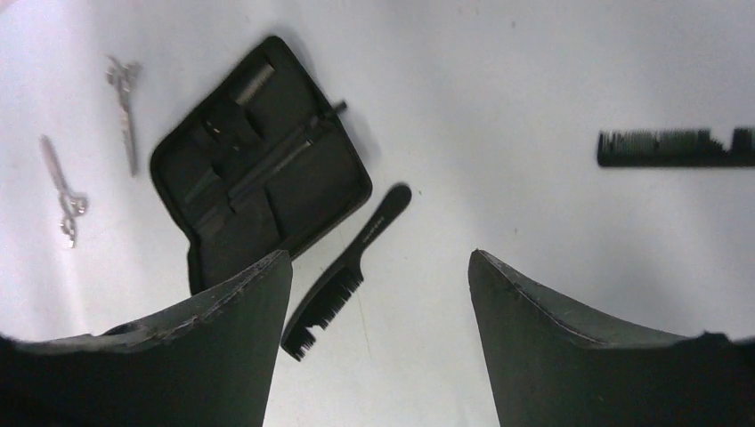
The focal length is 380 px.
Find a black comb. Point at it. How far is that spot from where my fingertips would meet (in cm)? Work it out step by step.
Where the fingertips would meet: pixel (379, 259), depth ≈ 14.9 cm
Black comb: pixel (323, 302), depth ≈ 37.1 cm
Forward = object depth − fingertip depth = 37.1 − 14.9 = 22.2 cm
Right of the fingertips ≈ -5.5 cm
Down from the fingertips ≈ 6.7 cm
Straight-line distance = √(forward² + right² + down²) = √(22.2² + (-5.5)² + 6.7²) = 23.8 cm
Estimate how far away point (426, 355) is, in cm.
33.4
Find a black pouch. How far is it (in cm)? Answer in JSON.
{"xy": [260, 178], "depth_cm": 38.8}
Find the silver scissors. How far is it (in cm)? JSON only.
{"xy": [74, 204], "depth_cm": 51.3}
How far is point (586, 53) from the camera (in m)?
0.29
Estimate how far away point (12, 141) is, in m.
0.57
